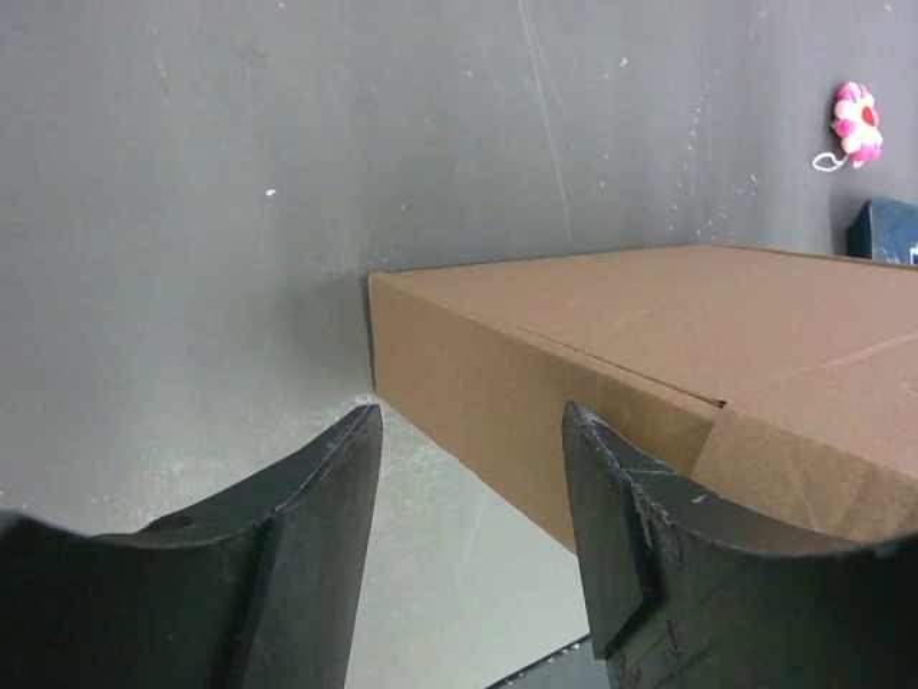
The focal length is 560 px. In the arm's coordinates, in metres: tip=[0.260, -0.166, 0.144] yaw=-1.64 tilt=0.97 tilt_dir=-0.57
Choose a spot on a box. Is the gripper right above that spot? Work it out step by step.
Box: at (760, 369)
Going straight down, the gripper lands at: (313, 373)
Offset right in the image ≈ 0.052 m
Offset up in the image ≈ 0.014 m
Image right, in the arm's axes = (cos(yaw), sin(yaw)) = (cos(-1.64), sin(-1.64)) = (-0.069, -0.998)
Image up, in the arm's axes = (-sin(yaw), cos(yaw)) = (0.998, -0.069)
Move = offset right × image right + offset up × image up = 0.052 × (-0.069, -0.998) + 0.014 × (0.998, -0.069) = (0.010, -0.053) m
Target = tip + move = (0.260, -0.166) + (0.010, -0.053) = (0.270, -0.219) m
Length of the move = √(0.010² + (-0.053)²) = 0.054 m
Lined up (within 0.02 m)? 0.054 ≥ 0.02, so no
